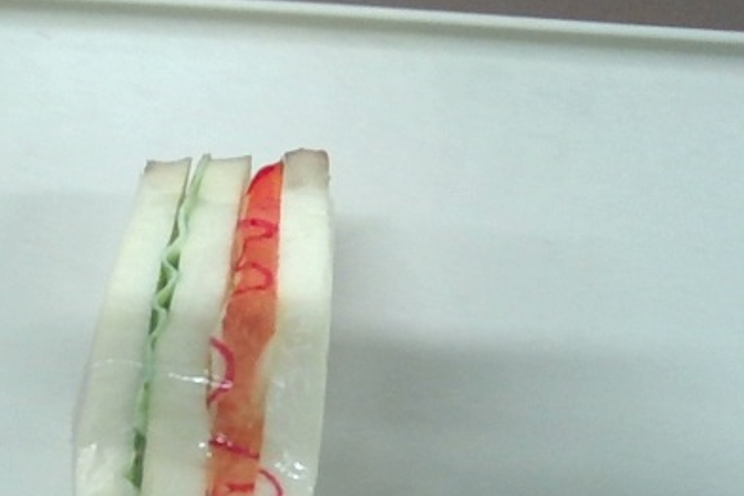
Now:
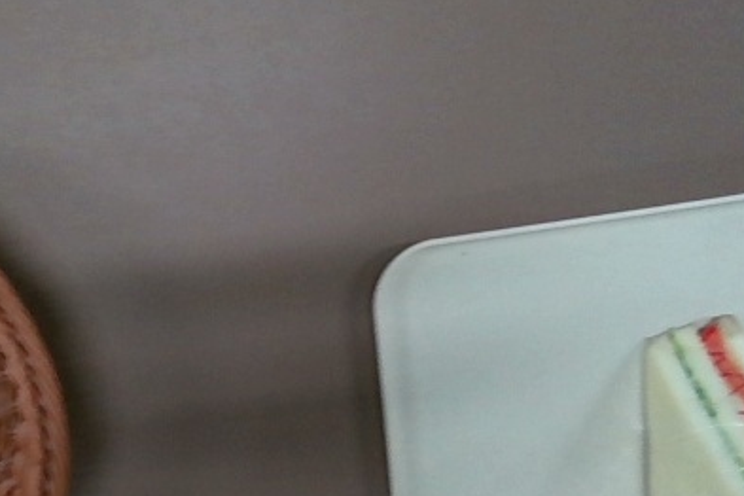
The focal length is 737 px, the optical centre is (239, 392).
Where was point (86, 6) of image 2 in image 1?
out of view
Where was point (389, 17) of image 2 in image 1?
out of view
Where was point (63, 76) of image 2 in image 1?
out of view
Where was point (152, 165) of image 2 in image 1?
out of view
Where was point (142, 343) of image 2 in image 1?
out of view
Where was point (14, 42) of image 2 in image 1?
out of view
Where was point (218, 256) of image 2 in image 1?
out of view
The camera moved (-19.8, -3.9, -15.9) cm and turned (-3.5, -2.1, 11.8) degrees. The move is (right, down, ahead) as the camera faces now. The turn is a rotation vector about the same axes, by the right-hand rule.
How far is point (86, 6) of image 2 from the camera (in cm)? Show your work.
In image 1: out of view, so can't triangulate
Depth ~ 35.3 cm
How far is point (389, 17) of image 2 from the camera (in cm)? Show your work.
In image 1: out of view, so can't triangulate
Depth ~ 35.7 cm
